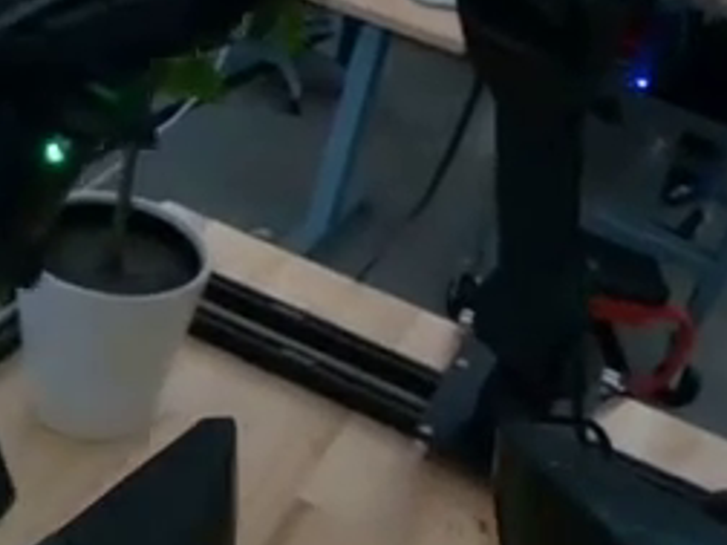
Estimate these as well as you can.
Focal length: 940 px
### Quick one: depth of the point at (693,405)?
2.54 meters

### Distance from camera to the point at (70,139): does it exceed 0.59 meters? (Y/N)
N

### what is distance between the point at (676,258) and the point at (313,367)
2.01 meters

### Camera-to-point at (281,111) range?
3.68 meters

